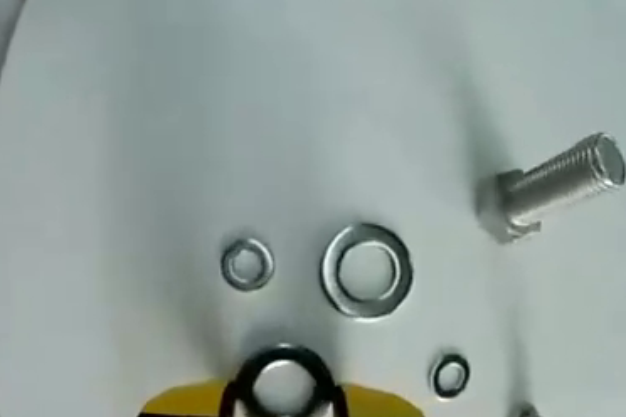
Q1. True or false: from the camera, it is false that the large bolt at <552, 185> is right of the large washer at <367, 268>?
Options: false | true
A1. false

Q2. If the arm must approach the large washer at <367, 268> from the side without crossing over the large bolt at <552, 185> in the image, should it come from the right or left?
Options: left | right
A2. left

